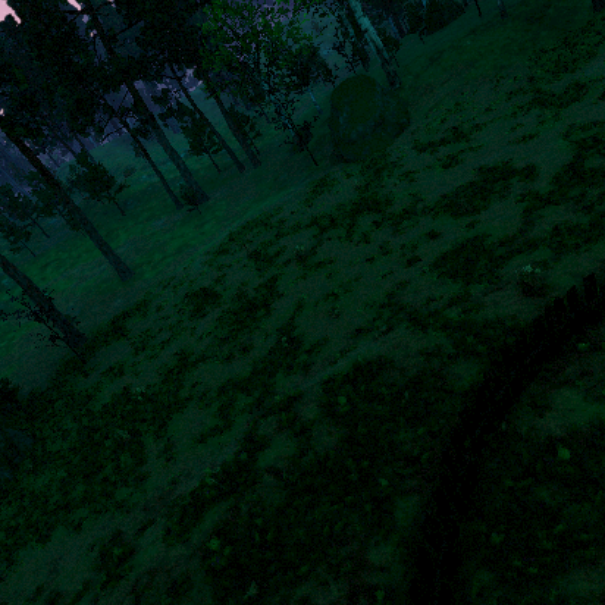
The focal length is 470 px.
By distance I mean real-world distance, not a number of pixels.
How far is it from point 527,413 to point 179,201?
2113 inches

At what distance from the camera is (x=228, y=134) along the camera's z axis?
77336 mm

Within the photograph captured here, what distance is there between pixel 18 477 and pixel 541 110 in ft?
107

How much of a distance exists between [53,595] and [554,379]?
48.9 ft

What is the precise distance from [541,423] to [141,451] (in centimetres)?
1482

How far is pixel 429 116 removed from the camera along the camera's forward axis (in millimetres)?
36066

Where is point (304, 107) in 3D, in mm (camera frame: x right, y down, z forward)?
(301, -28589, 73260)

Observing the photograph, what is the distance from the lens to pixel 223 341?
22.8m

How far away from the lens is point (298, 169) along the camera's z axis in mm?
46237

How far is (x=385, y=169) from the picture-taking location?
31912 millimetres

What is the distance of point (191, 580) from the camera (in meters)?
9.46

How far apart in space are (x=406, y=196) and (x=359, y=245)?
4.83 metres

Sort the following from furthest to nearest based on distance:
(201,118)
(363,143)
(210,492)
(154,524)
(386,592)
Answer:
(201,118) → (363,143) → (154,524) → (210,492) → (386,592)

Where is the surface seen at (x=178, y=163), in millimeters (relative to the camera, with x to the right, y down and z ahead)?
(-13799, -15173, 53940)

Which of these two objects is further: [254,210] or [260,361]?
[254,210]

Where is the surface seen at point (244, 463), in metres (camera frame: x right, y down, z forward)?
(-1.52, 4.23, 11.95)

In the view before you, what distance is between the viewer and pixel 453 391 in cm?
1094

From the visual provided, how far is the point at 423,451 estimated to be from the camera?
9932 millimetres

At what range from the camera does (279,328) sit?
2101 centimetres

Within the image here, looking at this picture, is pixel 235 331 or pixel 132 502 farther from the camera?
pixel 235 331

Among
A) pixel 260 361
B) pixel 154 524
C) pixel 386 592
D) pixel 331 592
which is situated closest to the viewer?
pixel 386 592

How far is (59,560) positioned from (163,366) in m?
10.5

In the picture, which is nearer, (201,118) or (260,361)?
(260,361)
